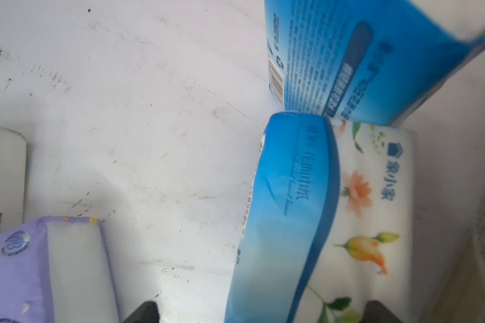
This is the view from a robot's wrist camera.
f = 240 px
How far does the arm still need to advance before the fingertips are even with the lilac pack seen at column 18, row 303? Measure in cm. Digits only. 2.7
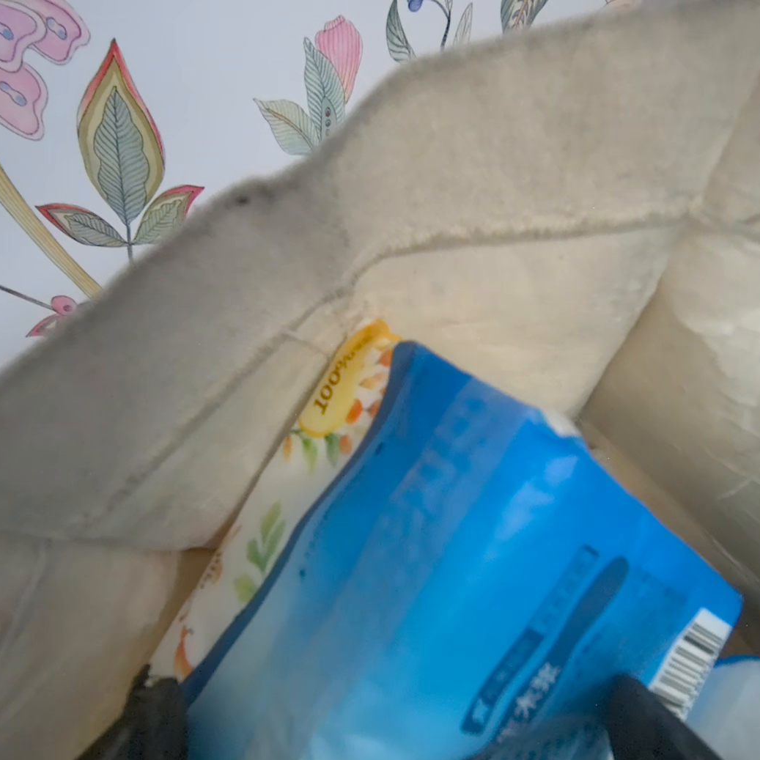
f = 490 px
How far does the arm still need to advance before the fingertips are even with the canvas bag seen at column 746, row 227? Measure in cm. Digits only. 4.1
